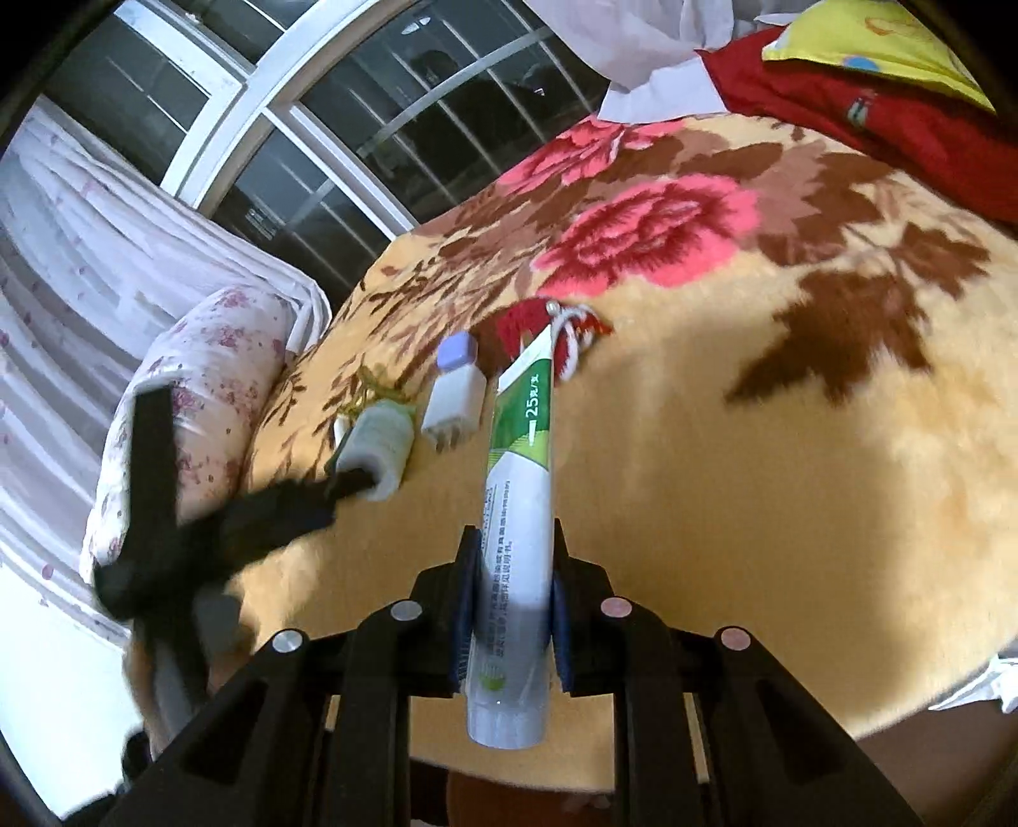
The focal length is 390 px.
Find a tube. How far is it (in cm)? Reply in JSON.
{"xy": [507, 673], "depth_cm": 8.8}
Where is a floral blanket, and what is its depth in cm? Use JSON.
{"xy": [786, 451], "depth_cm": 10.4}
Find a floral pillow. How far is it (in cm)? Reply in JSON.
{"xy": [221, 357], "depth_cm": 52.6}
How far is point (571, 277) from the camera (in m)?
0.289
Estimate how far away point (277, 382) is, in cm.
69.0
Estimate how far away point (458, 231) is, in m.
0.517
